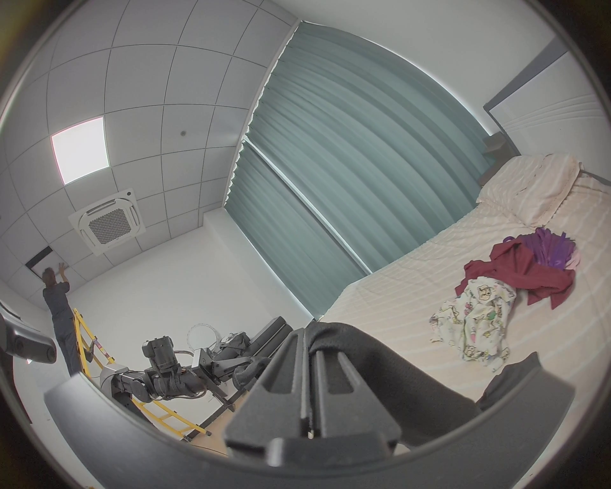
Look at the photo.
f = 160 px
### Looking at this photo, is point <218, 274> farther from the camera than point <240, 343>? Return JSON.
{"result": true}

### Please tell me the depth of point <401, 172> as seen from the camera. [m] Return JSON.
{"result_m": 1.28}

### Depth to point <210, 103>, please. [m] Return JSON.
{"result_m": 1.37}

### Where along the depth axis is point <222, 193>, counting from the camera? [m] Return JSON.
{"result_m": 2.93}

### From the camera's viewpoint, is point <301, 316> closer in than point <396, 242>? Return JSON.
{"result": false}

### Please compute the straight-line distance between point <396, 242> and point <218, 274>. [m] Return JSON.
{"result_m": 2.85}

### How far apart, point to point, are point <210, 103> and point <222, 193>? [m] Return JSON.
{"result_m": 1.75}

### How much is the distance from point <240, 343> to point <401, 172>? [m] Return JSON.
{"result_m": 2.83}

